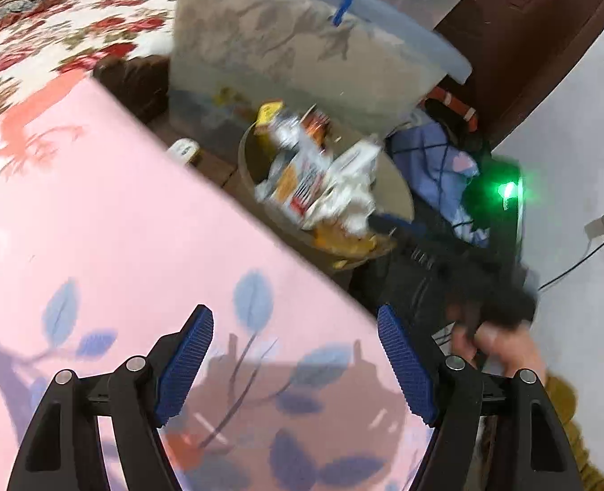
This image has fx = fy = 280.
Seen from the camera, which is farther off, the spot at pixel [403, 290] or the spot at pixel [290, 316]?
the spot at pixel [403, 290]
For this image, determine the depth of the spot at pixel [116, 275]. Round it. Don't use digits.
fifteen centimetres
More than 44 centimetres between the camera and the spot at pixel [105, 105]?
no
